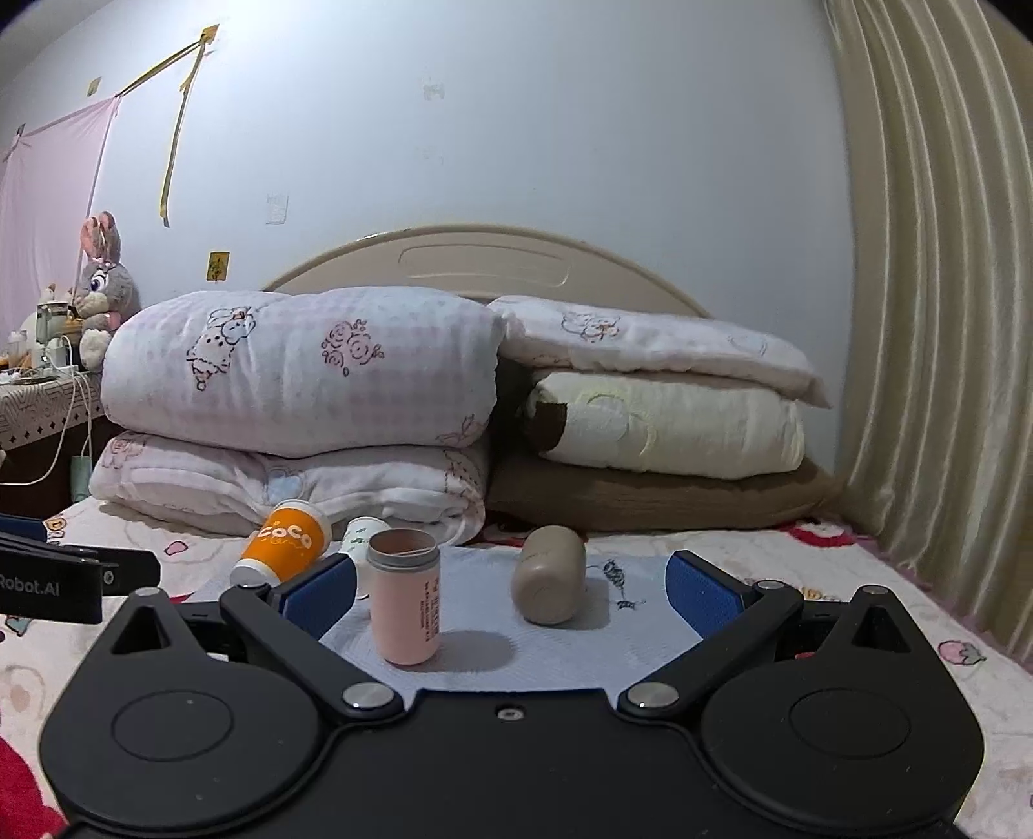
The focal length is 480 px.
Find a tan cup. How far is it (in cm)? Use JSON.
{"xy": [547, 574], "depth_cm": 45.1}
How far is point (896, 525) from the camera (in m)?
0.929
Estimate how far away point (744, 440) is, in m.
0.714
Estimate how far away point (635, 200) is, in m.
1.099
